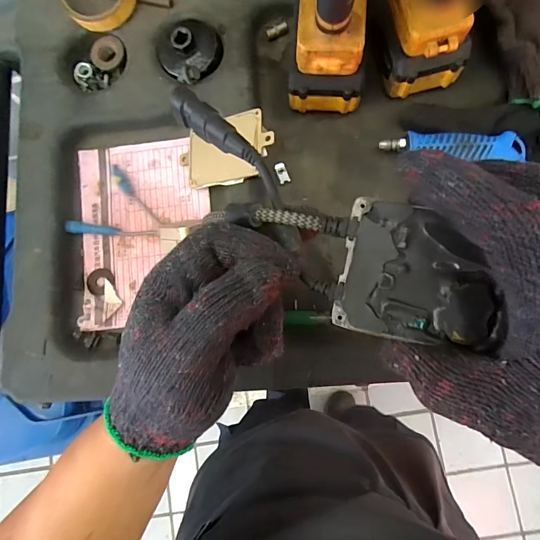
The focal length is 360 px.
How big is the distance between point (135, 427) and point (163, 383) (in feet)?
0.13

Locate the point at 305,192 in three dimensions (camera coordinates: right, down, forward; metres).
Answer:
(0.039, -0.086, 0.404)

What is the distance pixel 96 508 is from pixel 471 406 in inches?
8.06

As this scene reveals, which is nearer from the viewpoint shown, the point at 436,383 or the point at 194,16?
the point at 436,383

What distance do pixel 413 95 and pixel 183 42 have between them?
0.849 feet

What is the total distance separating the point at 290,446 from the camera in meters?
0.44

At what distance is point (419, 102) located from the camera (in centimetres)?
39.5

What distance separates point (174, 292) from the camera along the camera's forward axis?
0.19 meters

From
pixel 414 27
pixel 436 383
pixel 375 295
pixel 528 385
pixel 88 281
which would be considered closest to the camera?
pixel 528 385

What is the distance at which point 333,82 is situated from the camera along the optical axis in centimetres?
36.1

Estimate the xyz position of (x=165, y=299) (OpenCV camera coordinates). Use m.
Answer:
(-0.055, 0.016, 0.190)

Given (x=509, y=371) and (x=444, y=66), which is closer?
(x=509, y=371)

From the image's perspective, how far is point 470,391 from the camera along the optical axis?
15.7 cm

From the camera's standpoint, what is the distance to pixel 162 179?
0.41 metres

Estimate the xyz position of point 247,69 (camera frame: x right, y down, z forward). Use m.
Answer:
(-0.026, -0.224, 0.405)

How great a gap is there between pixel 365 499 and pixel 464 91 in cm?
40.5

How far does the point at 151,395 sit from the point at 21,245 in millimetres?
295

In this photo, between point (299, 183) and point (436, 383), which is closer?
point (436, 383)

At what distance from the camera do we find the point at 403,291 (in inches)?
7.27

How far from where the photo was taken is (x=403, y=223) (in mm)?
185

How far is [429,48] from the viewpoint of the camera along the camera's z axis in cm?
34.3

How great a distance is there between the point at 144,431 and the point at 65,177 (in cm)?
32.6

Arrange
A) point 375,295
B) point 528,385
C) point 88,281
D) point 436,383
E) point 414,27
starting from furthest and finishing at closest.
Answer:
point 88,281 > point 414,27 > point 375,295 > point 436,383 > point 528,385
